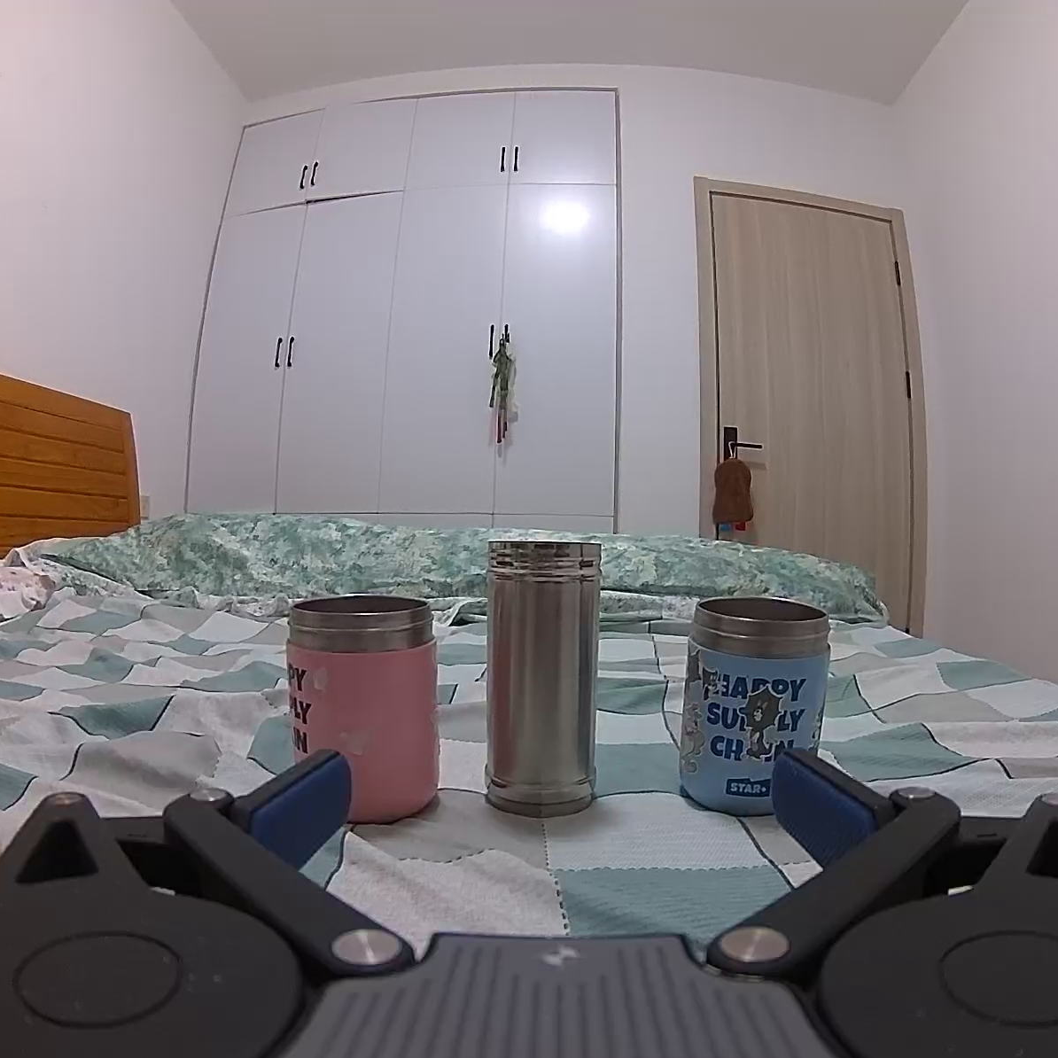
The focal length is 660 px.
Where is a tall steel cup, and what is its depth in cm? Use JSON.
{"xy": [542, 679], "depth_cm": 33.8}
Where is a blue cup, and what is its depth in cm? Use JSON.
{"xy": [758, 705], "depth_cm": 32.3}
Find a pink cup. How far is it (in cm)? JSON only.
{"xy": [363, 710], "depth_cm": 30.8}
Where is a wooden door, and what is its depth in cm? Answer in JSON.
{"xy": [806, 400], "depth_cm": 226.1}
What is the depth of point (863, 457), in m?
2.27
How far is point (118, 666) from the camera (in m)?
0.61
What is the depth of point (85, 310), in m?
1.56
